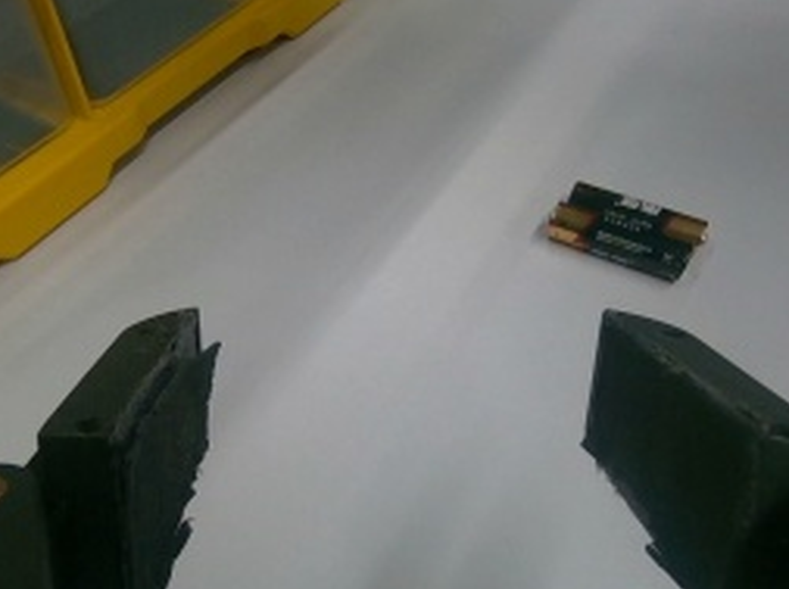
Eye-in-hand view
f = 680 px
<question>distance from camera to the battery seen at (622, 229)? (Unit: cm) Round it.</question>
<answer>25cm</answer>
